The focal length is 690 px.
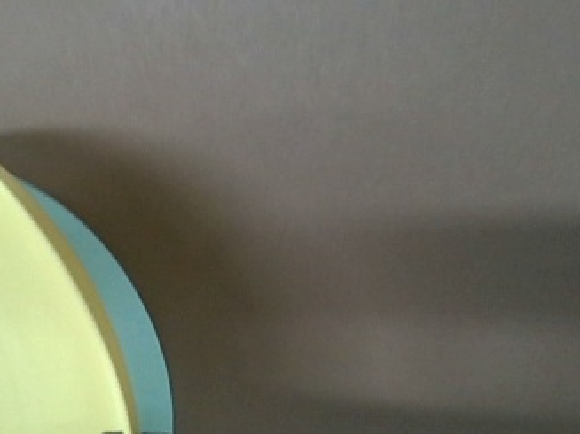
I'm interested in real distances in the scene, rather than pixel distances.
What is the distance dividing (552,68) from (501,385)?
97mm

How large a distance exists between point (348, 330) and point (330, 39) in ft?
0.305

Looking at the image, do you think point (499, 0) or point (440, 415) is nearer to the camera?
point (499, 0)

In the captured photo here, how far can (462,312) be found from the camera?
223 mm

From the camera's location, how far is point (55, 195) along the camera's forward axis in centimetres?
23.7

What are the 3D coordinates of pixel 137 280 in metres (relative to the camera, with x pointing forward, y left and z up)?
(0.237, 0.054, -0.023)

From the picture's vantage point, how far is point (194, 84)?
224mm

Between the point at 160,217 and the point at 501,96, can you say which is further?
the point at 160,217

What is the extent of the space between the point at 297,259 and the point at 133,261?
57 millimetres

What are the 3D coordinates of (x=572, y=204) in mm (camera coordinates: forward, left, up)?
(213, -81, 3)

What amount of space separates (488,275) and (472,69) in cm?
6.2

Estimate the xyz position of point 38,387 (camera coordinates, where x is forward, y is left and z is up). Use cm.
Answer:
(17.2, 6.6, -4.5)

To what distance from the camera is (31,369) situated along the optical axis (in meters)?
0.171

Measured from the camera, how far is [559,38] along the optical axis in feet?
0.679

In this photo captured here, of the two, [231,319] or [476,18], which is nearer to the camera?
[476,18]

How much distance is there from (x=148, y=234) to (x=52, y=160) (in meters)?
0.044

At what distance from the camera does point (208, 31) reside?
0.220 meters

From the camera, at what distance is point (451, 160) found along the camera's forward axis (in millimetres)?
216

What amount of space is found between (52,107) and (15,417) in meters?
0.109

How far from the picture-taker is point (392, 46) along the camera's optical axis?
0.214m

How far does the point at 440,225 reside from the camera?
22.0 centimetres
